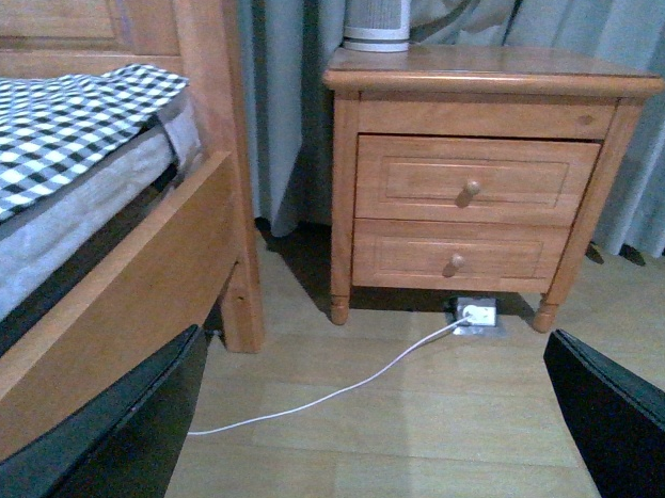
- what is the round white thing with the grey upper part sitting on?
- it's on top of the wooden nightstand.
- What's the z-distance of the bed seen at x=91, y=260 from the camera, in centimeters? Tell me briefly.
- Around 34.8 cm.
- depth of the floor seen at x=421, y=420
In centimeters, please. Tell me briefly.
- It's about 67.5 cm away.
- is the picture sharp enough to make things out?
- yeah, it's reasonably clear
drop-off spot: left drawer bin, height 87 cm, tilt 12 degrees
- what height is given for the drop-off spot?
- 87 cm
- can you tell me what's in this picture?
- a bedroom corner with a wooden bed, a wooden nightstand, bluish curtains and a white cord on the floor, with dark gripper fingers at the bottom edges.
